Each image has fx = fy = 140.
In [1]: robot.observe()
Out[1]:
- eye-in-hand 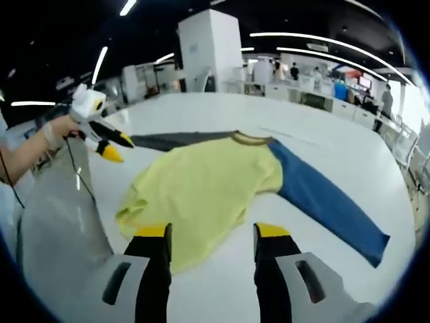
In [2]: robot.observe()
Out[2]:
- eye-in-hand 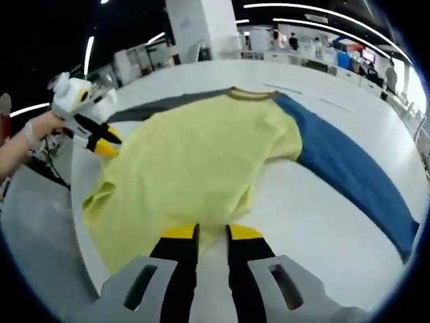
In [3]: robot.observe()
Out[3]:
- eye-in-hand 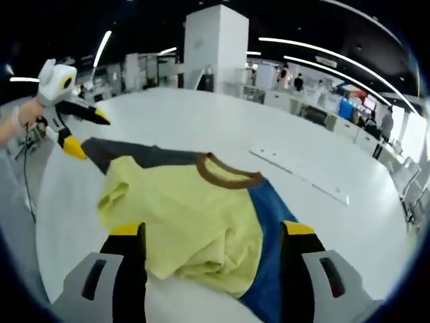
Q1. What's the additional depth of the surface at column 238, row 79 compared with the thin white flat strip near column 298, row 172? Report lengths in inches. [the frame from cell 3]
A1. That's about 76.4 inches.

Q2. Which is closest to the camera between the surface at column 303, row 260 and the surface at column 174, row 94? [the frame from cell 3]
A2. Should be the surface at column 303, row 260.

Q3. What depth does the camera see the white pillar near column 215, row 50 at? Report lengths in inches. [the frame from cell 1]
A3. 87.8 inches, roughly.

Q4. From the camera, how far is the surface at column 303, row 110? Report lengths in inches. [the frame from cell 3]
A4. Close to 98.5 inches.

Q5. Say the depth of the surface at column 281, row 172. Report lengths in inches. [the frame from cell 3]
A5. It's 11.7 inches away.

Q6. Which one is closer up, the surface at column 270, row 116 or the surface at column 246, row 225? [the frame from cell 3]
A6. the surface at column 246, row 225

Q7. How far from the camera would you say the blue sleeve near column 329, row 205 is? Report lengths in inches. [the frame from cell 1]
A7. It's about 7.9 inches away.

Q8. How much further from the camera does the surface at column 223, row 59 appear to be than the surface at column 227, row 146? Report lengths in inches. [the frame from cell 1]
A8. Around 80.1 inches deeper.

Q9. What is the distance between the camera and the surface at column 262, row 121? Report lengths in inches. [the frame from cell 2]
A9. Roughly 8.8 inches from the viewpoint.

